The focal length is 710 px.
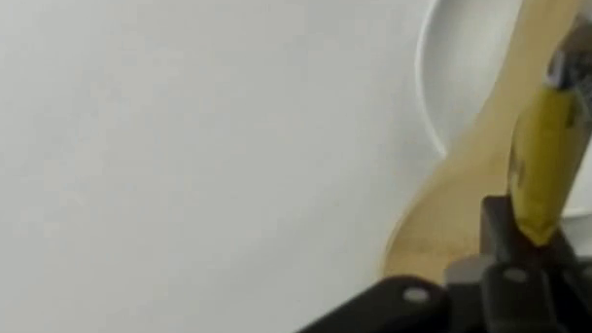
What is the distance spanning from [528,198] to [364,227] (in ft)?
0.54

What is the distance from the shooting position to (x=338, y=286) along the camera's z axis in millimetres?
313

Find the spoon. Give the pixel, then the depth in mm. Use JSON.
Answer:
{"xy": [537, 40], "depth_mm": 255}

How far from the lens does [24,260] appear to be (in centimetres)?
32.1

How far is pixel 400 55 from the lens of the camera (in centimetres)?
28.2

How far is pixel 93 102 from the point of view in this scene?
0.981 feet

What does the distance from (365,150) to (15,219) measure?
149mm

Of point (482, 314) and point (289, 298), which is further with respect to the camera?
point (289, 298)

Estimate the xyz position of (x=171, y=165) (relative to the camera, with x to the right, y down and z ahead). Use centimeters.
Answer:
(-5.0, -0.1, 30.3)

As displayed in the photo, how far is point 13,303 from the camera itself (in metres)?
0.33

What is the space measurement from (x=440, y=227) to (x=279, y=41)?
9.7 cm

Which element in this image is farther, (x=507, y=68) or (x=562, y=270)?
(x=507, y=68)

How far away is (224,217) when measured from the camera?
0.31 metres

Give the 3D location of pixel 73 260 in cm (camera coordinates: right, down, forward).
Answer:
(-9.3, 4.0, 32.0)

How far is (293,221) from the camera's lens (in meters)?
0.31

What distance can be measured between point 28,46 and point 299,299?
15.1 cm

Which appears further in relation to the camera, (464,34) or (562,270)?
(464,34)

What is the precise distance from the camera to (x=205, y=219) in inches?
12.17

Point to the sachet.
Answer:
[550, 156]
